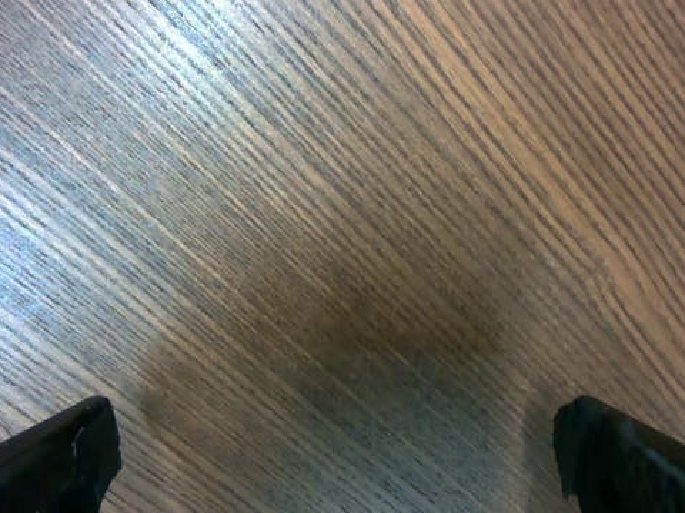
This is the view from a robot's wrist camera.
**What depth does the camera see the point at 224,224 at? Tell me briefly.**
The distance between the lens and the point at 224,224 is 0.103 meters.

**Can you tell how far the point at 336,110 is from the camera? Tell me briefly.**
Looking through the camera, the point at 336,110 is about 0.102 meters away.

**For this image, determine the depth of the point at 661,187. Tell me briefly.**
Looking through the camera, the point at 661,187 is about 0.113 meters away.

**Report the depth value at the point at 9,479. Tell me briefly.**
Along the camera's viewing axis, the point at 9,479 is 0.066 meters out.

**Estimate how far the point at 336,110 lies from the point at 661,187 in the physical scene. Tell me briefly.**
The point at 336,110 lies at a distance from the point at 661,187 of about 0.082 meters.

